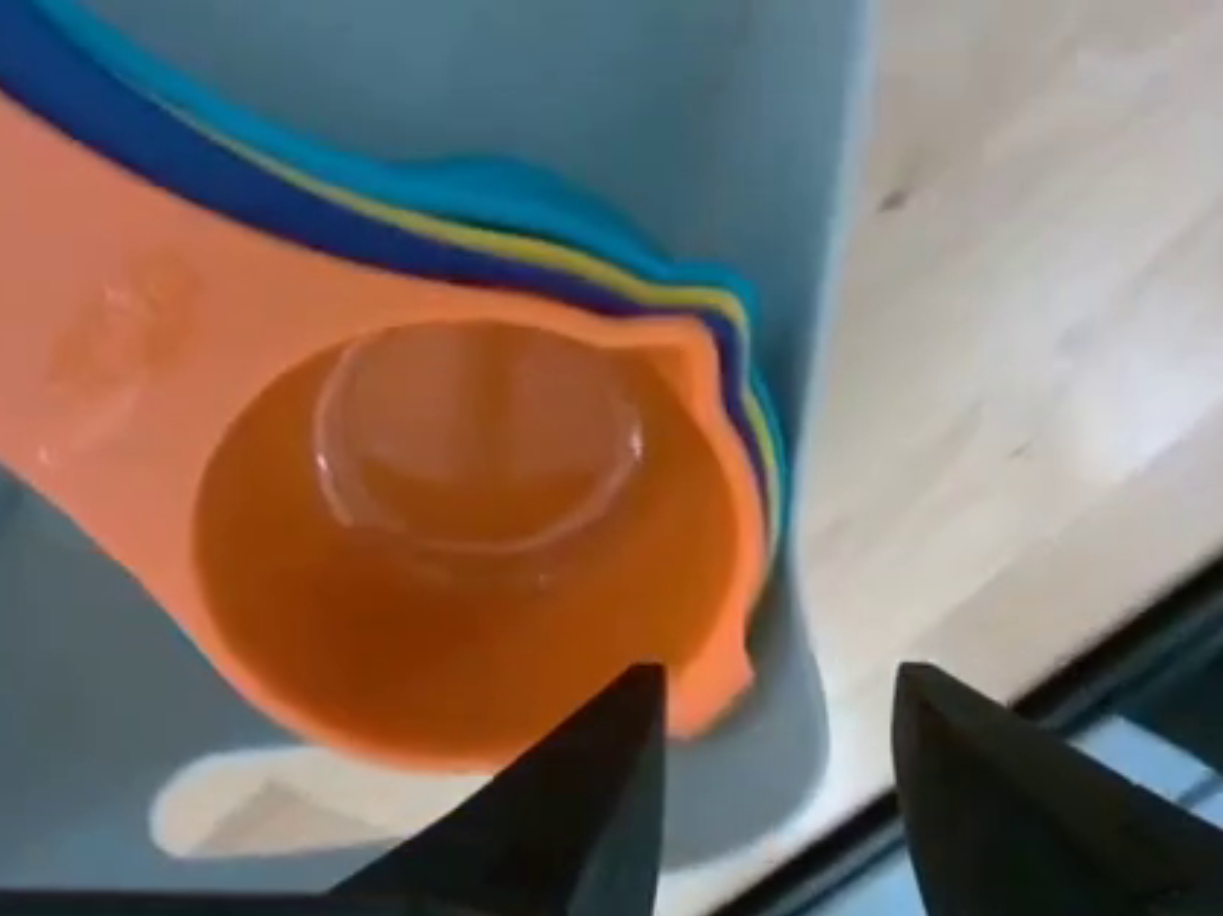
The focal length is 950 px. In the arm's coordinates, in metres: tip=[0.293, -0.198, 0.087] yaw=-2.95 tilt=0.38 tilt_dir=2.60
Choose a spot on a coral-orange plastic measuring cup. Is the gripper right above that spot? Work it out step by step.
Coral-orange plastic measuring cup: at (462, 541)
Spot straight below the gripper: (620, 402)
Offset right in the image ≈ -0.033 m
Offset up in the image ≈ -0.026 m
Image right, in the arm's axes = (cos(yaw), sin(yaw)) = (cos(-2.95), sin(-2.95)) = (-0.982, -0.190)
Image up, in the arm's axes = (-sin(yaw), cos(yaw)) = (0.190, -0.982)
Move = offset right × image right + offset up × image up = -0.033 × (-0.982, -0.190) + (-0.026) × (0.190, -0.982) = (0.027, 0.032) m
Target = tip + move = (0.293, -0.198) + (0.027, 0.032) = (0.320, -0.166) m
Length of the move = √(0.027² + 0.032²) = 0.042 m
Lined up (within 0.02 m)? 0.042 ≥ 0.02, so no
